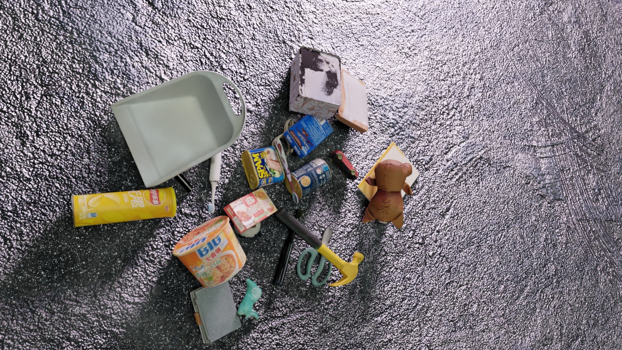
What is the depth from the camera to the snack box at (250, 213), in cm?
111.8
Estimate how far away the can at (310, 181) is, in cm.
122.7
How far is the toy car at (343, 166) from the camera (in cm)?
130.4
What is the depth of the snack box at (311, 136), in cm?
125.1
